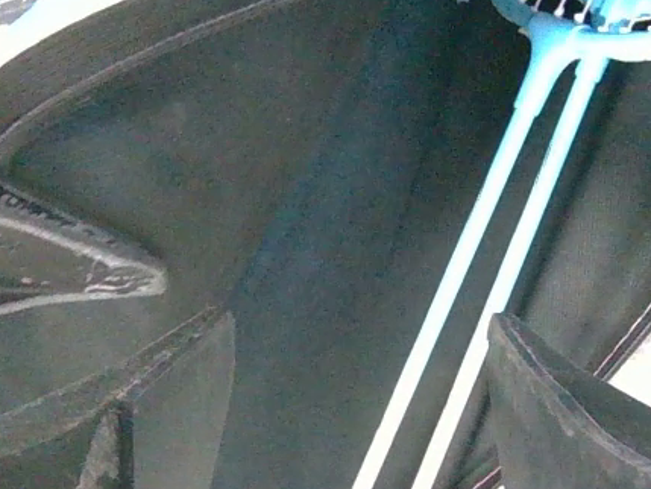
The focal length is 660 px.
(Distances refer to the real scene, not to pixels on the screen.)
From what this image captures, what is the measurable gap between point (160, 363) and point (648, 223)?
0.20m

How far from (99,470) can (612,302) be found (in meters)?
0.22

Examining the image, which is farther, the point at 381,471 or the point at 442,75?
the point at 381,471

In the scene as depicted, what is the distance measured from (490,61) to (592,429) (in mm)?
207

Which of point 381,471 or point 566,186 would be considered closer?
point 566,186

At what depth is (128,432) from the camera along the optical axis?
0.09 metres

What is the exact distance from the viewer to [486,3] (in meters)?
0.26

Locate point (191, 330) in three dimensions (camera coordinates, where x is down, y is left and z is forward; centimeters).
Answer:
(1.7, 2.5, 13.0)

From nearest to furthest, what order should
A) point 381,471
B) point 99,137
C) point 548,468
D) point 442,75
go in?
point 548,468 < point 99,137 < point 442,75 < point 381,471

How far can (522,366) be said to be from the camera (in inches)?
4.14

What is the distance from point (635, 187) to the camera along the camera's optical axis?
9.34 inches

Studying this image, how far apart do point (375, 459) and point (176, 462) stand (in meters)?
0.20

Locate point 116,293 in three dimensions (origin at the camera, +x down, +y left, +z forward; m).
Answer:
(0.012, 0.051, 0.168)

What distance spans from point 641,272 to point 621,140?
0.05m

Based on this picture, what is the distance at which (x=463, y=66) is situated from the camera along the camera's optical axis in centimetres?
26.6

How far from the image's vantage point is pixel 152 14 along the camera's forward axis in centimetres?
11.3

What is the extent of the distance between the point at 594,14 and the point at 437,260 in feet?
0.38

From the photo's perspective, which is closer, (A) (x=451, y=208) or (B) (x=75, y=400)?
(B) (x=75, y=400)

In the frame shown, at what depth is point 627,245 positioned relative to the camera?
0.791 feet

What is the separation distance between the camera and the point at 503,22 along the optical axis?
0.830ft

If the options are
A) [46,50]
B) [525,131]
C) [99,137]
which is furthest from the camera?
[525,131]

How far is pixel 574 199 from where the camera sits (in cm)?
25.1

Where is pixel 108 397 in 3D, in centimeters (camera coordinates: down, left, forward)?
(2.1, 3.0, 9.5)
